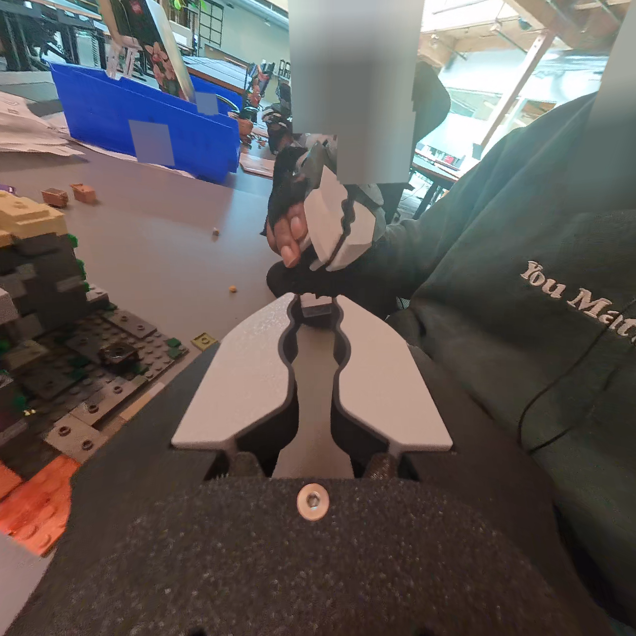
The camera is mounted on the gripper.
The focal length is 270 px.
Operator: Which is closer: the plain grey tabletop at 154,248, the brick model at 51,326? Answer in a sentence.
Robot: The brick model is the nearer one.
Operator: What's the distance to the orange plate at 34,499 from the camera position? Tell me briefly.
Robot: 12.8 cm.
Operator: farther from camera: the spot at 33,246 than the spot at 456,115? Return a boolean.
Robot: False
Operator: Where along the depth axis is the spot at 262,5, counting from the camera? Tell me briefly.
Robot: Close to 436.2 cm.
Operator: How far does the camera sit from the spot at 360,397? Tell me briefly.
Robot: Around 7.5 cm.
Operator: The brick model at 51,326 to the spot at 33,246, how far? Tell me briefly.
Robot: About 7.5 cm, straight-line.
